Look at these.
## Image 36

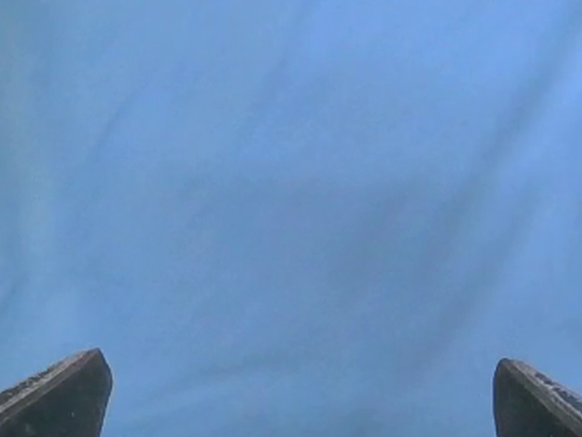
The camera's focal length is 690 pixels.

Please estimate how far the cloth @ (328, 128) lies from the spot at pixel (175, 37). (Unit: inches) 3.4 inches
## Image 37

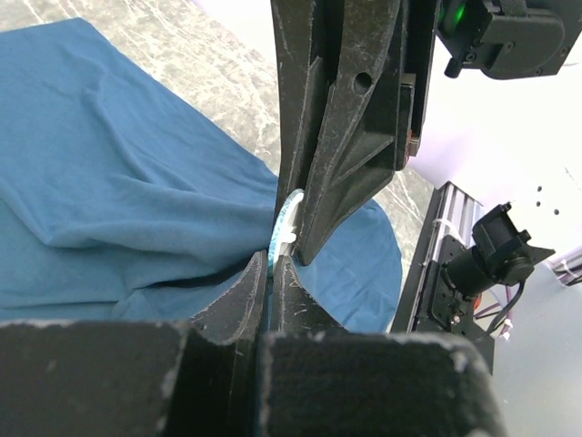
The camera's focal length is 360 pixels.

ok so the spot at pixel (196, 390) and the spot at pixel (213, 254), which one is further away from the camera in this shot That would be the spot at pixel (213, 254).
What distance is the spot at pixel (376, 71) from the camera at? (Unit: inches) 5.4 inches or so.
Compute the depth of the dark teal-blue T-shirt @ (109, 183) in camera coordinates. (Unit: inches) 15.4 inches or so.
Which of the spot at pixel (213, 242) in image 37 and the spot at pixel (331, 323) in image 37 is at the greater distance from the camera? Farther: the spot at pixel (213, 242) in image 37
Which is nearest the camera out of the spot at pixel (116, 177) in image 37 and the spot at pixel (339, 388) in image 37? The spot at pixel (339, 388) in image 37, it seems.
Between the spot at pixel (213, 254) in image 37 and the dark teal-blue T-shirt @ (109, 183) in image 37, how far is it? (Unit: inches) Just about 5.5 inches.
